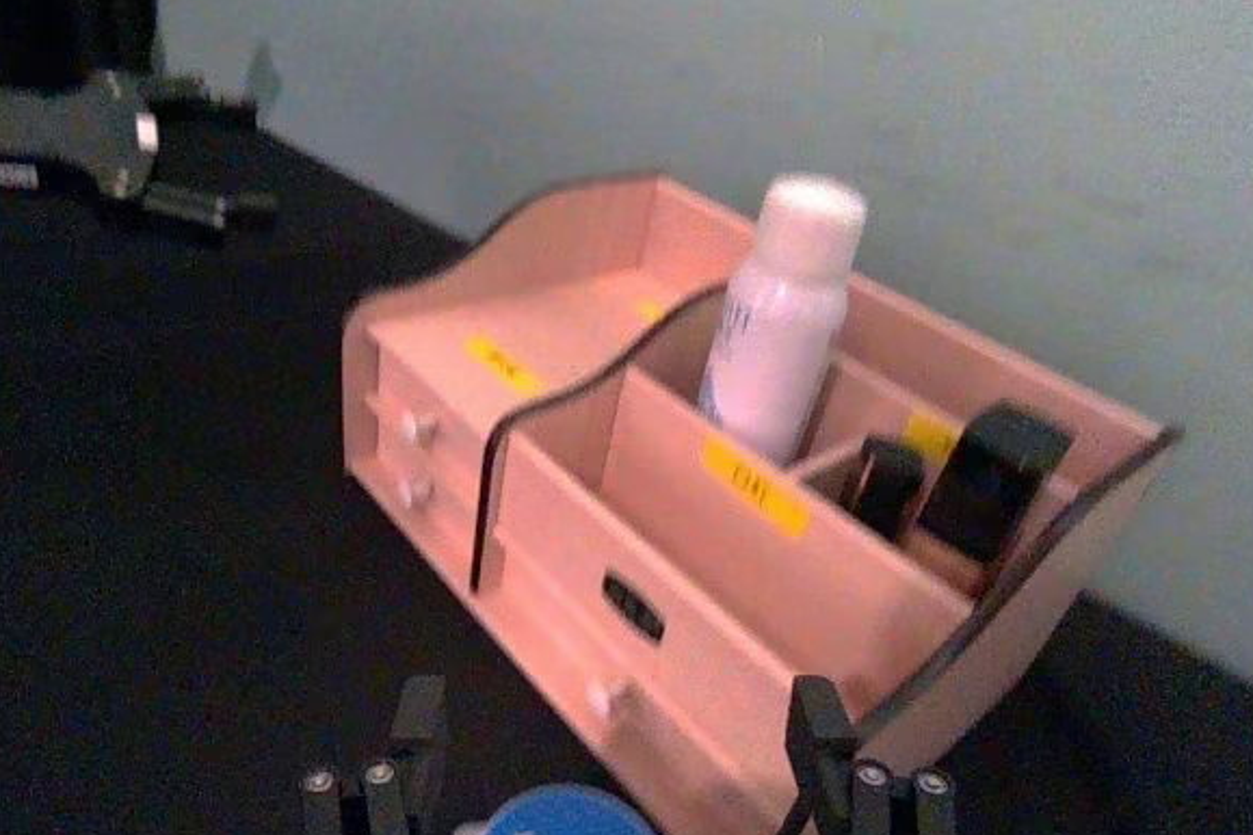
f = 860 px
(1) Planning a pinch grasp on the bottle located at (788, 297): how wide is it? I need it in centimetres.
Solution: Around 4.1 centimetres, I'd say.
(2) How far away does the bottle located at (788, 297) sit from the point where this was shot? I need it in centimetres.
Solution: I'd estimate 29.6 centimetres.
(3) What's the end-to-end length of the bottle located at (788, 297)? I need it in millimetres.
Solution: About 98 millimetres, I think.
